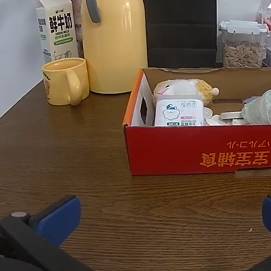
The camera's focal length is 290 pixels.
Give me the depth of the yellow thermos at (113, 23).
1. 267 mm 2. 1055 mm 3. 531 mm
3
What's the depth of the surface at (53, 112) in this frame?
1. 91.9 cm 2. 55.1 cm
2
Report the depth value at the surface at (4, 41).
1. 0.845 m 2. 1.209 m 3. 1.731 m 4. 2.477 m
1
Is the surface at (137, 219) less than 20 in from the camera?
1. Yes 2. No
1
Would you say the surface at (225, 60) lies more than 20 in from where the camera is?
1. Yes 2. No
1
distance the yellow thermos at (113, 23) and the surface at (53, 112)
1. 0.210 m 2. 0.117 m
1
